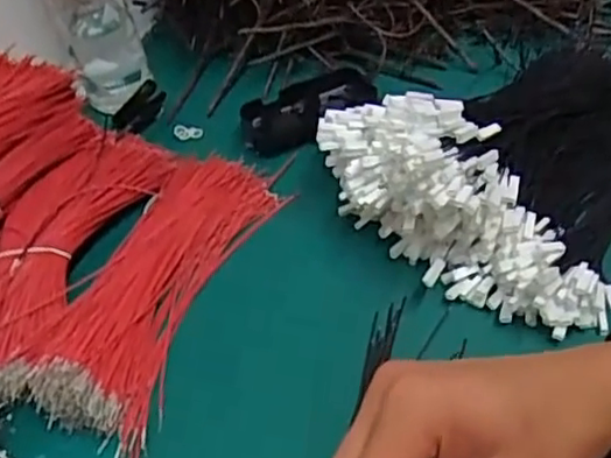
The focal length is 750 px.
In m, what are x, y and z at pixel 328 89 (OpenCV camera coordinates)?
(0.021, -0.119, 0.652)

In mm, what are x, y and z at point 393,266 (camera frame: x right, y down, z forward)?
(62, 26, 519)

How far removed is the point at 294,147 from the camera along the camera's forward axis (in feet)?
2.04

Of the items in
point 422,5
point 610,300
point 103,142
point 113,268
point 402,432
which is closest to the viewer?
point 402,432

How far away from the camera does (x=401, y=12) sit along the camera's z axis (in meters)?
0.68

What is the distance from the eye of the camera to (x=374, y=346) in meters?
0.48

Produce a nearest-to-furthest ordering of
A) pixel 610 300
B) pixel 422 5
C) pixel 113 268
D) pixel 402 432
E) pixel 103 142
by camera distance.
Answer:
pixel 402 432 → pixel 610 300 → pixel 113 268 → pixel 103 142 → pixel 422 5

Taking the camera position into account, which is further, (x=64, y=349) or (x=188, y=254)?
(x=188, y=254)

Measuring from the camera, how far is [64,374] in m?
0.46

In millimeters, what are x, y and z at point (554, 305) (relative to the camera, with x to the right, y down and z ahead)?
(156, 48, 459)

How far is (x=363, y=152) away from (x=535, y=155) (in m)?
0.12

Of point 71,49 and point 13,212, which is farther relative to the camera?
point 71,49

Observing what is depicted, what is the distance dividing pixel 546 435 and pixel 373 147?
0.901 ft

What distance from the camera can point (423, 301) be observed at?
0.50m

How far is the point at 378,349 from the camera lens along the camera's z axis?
48.0 cm

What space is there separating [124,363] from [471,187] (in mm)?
245

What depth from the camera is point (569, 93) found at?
1.901 ft

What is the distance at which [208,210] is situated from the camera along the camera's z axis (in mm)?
574

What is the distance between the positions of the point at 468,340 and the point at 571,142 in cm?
17.4

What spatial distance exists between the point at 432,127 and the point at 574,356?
223 mm

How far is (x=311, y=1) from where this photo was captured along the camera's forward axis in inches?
26.32

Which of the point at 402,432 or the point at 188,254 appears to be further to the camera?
the point at 188,254

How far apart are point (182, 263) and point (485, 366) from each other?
31.1 cm
